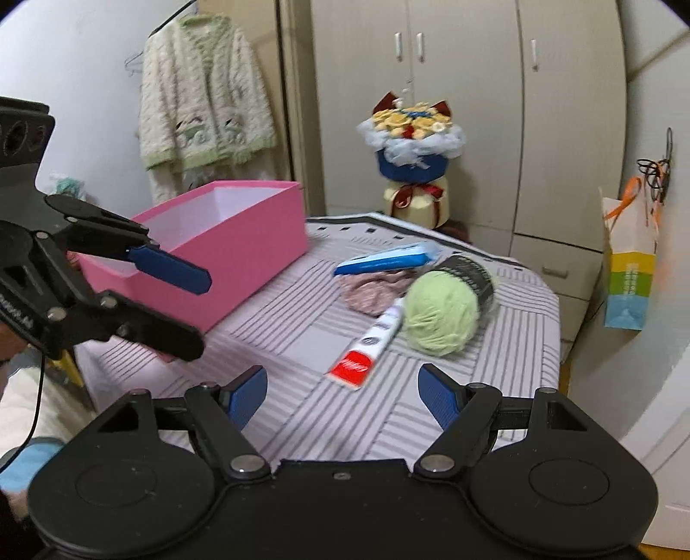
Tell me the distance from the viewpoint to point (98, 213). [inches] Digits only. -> 7
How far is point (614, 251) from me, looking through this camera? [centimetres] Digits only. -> 44
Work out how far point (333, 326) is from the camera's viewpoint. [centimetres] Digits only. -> 35
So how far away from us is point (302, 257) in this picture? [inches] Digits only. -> 20
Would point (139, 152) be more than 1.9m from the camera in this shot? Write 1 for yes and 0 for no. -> 0
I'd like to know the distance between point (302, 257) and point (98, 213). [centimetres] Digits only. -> 34
